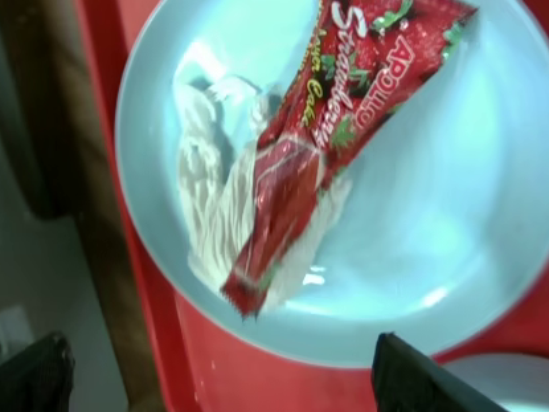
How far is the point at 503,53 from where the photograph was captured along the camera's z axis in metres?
0.147

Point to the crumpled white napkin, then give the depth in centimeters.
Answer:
(214, 196), 20.0 centimeters

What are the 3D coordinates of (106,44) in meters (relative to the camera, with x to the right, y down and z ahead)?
(-0.083, -0.080, 0.202)

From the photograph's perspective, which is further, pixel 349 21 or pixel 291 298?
pixel 291 298

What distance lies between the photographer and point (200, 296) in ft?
0.730

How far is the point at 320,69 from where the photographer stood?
161 millimetres

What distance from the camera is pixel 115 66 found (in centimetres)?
20.7

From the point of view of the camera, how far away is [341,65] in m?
0.161

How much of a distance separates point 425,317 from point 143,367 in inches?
7.62

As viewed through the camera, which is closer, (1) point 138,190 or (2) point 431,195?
(2) point 431,195

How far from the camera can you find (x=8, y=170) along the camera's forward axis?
0.221 metres

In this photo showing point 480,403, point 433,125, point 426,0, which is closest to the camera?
point 480,403

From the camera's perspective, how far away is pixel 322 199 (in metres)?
0.170

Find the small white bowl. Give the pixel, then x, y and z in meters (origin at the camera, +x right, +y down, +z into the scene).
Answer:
(544, 395), at (0.093, 0.065, 0.162)

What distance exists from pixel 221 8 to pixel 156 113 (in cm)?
5.8

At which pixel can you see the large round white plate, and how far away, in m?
(466, 209), 0.179 m

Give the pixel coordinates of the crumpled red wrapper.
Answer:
[334,115]

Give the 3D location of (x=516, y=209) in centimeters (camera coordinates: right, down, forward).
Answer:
(8.6, 0.1, 16.5)

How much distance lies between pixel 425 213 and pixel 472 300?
37 mm

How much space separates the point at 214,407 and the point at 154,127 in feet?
0.598

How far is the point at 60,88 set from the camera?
0.761ft
